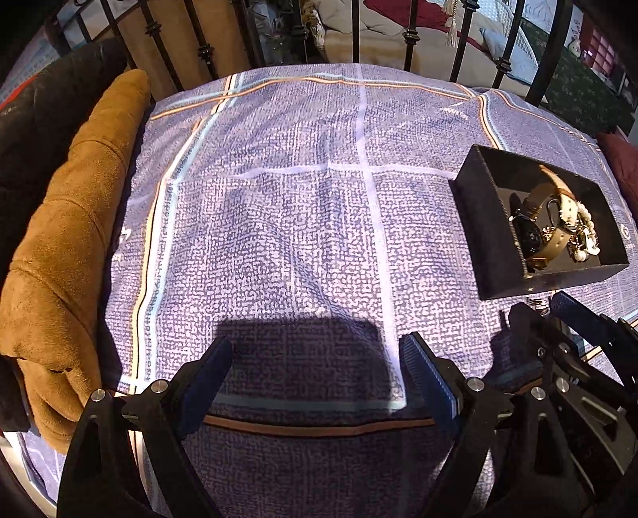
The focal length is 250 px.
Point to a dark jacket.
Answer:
[40, 120]

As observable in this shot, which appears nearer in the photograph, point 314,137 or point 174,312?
point 174,312

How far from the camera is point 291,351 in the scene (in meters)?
0.117

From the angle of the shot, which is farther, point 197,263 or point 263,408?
point 197,263

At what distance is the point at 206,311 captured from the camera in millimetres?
130

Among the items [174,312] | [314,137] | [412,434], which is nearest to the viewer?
[412,434]

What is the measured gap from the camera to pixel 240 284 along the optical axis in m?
0.133

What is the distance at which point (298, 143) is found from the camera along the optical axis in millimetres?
175

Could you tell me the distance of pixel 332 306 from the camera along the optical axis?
0.413 feet

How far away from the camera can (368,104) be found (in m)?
0.193

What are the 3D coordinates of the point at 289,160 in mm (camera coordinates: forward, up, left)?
(169, 81, 22)

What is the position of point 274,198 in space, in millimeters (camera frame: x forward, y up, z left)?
(155, 46, 29)

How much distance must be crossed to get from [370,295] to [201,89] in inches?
13.35

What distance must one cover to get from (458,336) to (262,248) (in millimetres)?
123

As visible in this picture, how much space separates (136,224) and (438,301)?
0.227 meters

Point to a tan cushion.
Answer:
(68, 247)

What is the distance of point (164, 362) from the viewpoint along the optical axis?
4.65 inches

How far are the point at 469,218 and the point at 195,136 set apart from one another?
0.817 feet

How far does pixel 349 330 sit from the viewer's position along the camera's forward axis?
0.121 metres
